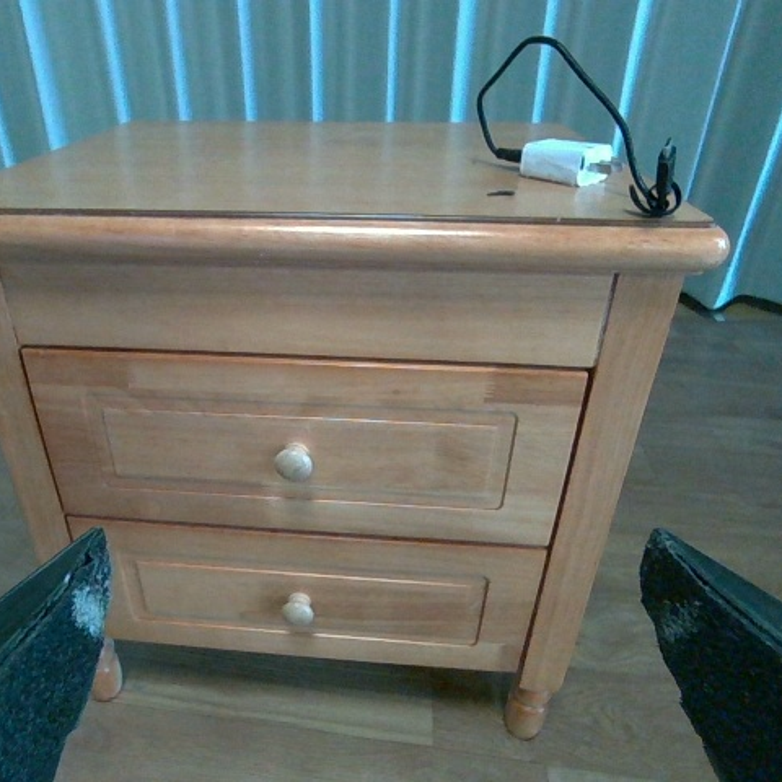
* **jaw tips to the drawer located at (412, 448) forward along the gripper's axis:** 28.9 cm.
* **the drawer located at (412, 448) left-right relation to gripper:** Right.
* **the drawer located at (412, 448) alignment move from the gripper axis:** Right 6.0 cm, down 18.0 cm.
